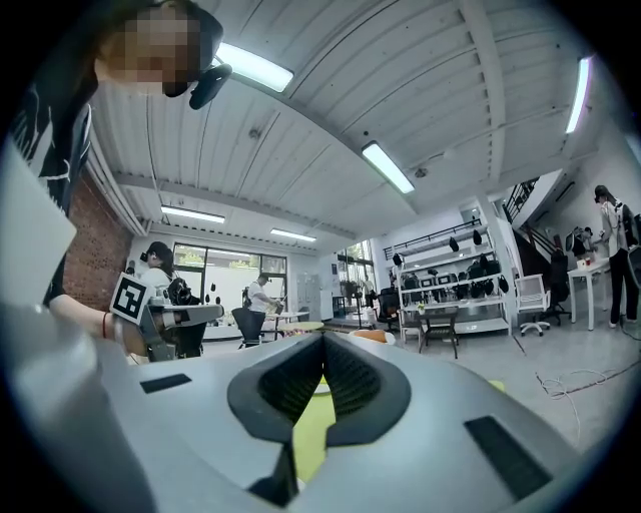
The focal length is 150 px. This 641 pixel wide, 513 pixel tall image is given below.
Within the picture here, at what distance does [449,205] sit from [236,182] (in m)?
4.23

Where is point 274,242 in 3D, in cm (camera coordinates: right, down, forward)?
(-160.9, -50.2, 486.7)

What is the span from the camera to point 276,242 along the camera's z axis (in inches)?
192.99

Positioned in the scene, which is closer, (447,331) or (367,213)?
(447,331)

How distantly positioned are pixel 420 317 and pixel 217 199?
12.504 ft

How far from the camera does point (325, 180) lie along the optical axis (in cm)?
236.8

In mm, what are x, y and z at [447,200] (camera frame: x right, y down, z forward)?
(2747, -1274, 2700)

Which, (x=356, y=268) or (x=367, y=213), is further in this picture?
(x=356, y=268)

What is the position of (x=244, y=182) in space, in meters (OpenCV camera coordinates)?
(-1.311, -1.256, 2.210)

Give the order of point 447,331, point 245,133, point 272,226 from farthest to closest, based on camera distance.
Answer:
point 272,226
point 447,331
point 245,133

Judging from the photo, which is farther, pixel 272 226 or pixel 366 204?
pixel 272 226

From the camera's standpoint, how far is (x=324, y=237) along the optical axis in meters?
4.50

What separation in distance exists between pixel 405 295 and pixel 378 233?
1.83m

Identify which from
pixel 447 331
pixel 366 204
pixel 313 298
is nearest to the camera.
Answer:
pixel 447 331

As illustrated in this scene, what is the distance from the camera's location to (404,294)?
314.0cm

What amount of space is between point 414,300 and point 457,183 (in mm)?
2735

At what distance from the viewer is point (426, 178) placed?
89.63 inches

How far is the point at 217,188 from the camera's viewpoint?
7.258 ft

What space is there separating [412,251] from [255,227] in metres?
3.90

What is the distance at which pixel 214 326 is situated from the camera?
3420 mm

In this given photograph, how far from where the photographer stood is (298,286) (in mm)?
4770

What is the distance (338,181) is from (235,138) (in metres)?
1.66

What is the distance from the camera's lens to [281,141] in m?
1.60
